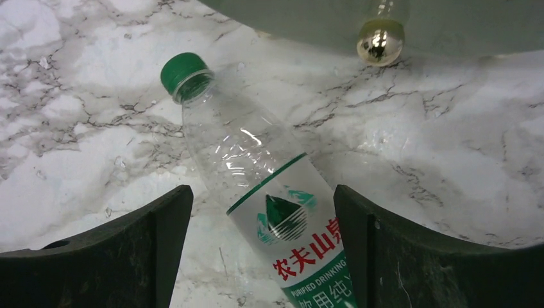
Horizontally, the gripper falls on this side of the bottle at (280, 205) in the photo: left
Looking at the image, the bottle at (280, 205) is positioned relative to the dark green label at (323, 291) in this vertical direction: up.
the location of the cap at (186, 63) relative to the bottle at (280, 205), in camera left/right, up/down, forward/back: 6 cm left, 9 cm up and 4 cm forward
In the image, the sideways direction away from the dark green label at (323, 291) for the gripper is left.
